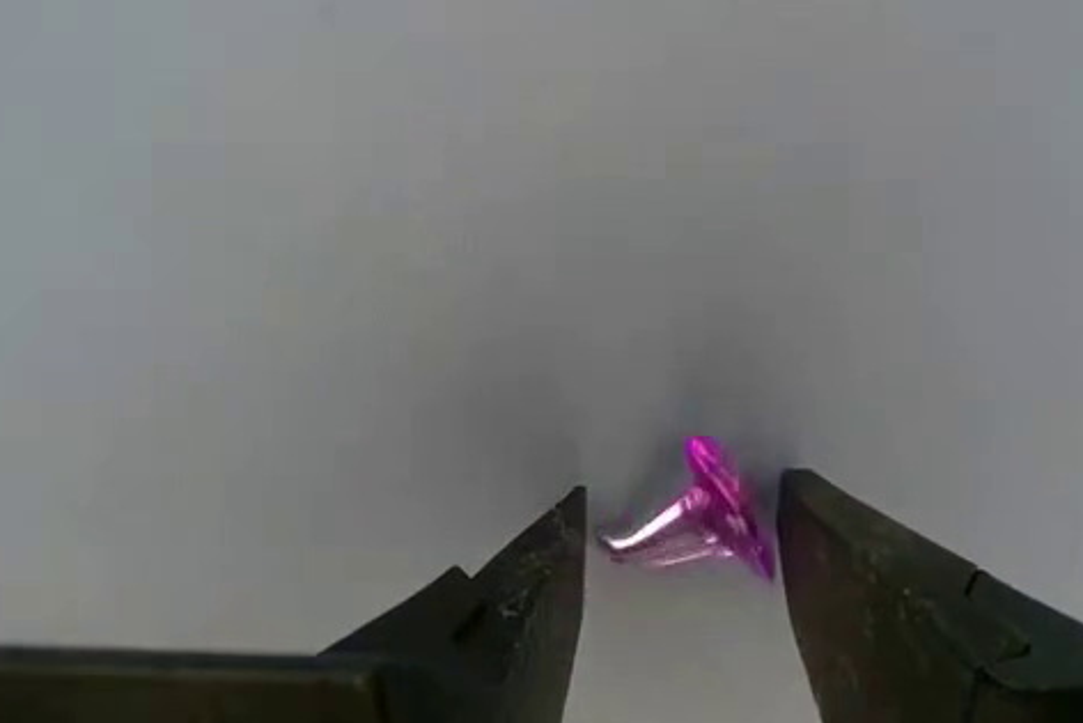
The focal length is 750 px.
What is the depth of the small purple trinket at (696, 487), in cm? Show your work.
Physical span ~ 1.8 cm
Endpoints: (688, 560), (703, 437)
Span in the image = sqrt((703 - 688)**2 + (560 - 437)**2) = 124 px
Depth = focal length * physical span / span in the image = 750 * 1.8 / 124 = 10.9 cm
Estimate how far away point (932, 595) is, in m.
0.07
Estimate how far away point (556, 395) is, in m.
0.10
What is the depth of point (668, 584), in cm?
10.4
